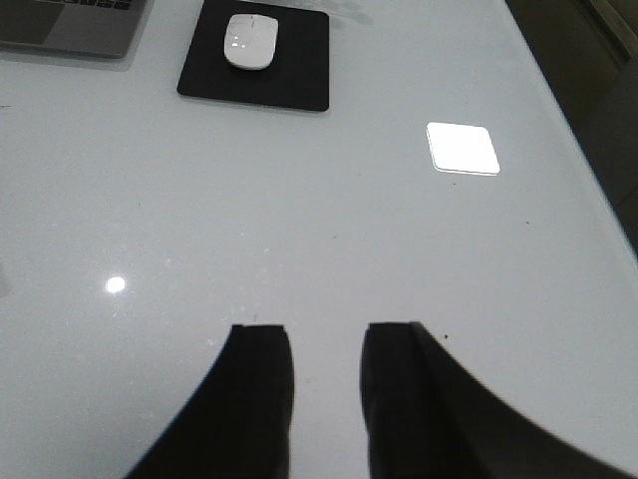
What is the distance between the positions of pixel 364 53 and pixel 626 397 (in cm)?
45.8

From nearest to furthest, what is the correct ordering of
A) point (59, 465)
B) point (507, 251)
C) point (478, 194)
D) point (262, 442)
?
1. point (262, 442)
2. point (59, 465)
3. point (507, 251)
4. point (478, 194)

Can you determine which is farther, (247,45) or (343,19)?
(343,19)

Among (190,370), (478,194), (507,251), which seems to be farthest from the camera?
(478,194)

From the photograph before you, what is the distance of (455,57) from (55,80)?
18.54 inches

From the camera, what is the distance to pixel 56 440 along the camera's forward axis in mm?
306

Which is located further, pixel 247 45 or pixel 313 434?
pixel 247 45

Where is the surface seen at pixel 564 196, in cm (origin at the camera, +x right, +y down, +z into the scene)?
(25.3, -3.2, 50.3)

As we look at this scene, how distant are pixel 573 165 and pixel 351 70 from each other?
0.889 ft

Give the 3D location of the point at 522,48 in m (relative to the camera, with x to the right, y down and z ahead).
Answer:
(0.283, -0.245, 0.676)

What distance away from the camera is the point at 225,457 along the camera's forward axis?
2.72 inches

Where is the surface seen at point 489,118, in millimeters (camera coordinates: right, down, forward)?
(200, -126, 568)

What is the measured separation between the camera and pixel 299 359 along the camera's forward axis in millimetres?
358

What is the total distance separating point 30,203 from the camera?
41.2cm

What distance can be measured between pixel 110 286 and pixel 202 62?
0.297m

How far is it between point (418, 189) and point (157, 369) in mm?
288

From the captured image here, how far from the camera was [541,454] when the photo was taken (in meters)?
0.067

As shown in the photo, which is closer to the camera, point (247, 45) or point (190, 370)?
point (190, 370)

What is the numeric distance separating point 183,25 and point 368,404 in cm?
60.1

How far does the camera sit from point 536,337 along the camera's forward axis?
39.7 cm

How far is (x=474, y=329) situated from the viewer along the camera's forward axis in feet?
1.292

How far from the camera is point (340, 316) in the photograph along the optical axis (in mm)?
385

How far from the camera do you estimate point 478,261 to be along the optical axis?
1.432 feet
